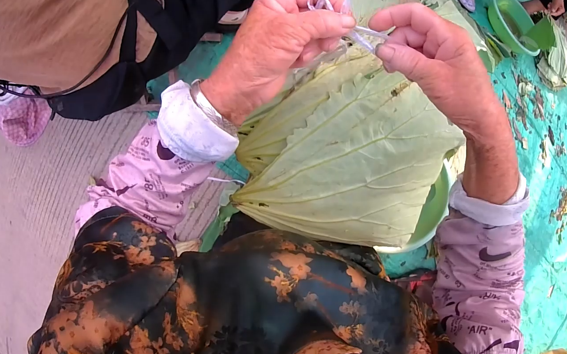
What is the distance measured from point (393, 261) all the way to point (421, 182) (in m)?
0.476

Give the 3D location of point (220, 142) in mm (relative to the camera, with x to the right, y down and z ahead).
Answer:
(-52, -29, 223)

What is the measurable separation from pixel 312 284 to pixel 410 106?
234 millimetres

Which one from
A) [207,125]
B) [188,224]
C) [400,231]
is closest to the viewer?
[207,125]

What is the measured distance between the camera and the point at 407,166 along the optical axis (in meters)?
0.328

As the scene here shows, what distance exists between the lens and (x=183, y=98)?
20.1 centimetres

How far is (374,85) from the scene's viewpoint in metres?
0.302

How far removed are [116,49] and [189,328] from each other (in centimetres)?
37.4

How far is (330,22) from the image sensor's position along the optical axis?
17.1 centimetres

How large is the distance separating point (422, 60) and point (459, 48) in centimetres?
3.1

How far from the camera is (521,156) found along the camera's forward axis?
0.799 meters

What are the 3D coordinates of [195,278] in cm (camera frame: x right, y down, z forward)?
(-7.3, 8.3, 20.4)

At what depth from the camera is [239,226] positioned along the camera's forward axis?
0.441 meters

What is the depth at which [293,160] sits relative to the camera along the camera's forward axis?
1.064 ft

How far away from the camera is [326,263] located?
9.96 inches

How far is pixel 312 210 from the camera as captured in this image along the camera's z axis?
13.88 inches

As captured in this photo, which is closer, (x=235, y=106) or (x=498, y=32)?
(x=235, y=106)

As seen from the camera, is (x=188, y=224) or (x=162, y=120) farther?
(x=188, y=224)

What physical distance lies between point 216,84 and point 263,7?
0.226ft

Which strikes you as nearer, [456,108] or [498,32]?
[456,108]

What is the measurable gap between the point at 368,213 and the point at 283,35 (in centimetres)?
27.7

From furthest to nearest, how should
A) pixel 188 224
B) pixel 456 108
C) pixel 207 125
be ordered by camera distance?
pixel 188 224, pixel 207 125, pixel 456 108

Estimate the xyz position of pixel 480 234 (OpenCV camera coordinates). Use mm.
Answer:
(187, 54, 205)
